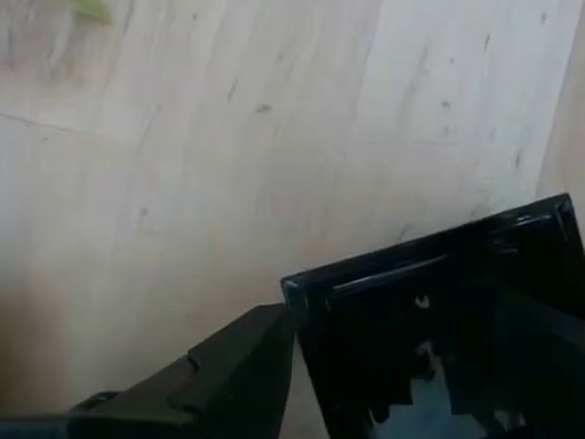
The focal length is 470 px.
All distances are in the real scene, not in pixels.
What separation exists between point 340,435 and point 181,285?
4.9cm

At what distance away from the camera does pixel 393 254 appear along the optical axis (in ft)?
0.318

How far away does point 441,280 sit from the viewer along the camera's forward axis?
0.096 metres

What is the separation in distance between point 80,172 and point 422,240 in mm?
78

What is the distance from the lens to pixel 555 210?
0.092 meters

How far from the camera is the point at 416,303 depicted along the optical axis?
0.096 metres

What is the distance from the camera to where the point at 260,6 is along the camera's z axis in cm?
10.7

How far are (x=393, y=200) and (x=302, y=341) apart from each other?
0.037m

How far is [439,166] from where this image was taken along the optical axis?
0.104 metres

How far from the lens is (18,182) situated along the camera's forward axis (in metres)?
0.114

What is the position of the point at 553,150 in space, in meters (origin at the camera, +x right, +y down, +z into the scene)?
(0.060, -0.016, 0.101)

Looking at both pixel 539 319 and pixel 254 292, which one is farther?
pixel 254 292

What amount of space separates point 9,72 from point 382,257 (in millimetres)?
93

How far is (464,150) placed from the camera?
0.103 metres

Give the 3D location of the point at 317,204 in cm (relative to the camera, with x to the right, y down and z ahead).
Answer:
(0.6, -0.3, 10.7)

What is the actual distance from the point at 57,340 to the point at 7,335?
0.45 inches

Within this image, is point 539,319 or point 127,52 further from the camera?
point 127,52

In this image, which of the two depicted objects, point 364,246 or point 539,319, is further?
point 364,246

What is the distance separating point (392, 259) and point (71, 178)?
0.245 ft

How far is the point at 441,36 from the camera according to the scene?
0.339 ft

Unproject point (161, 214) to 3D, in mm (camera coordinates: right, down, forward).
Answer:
(-29, -1, 110)
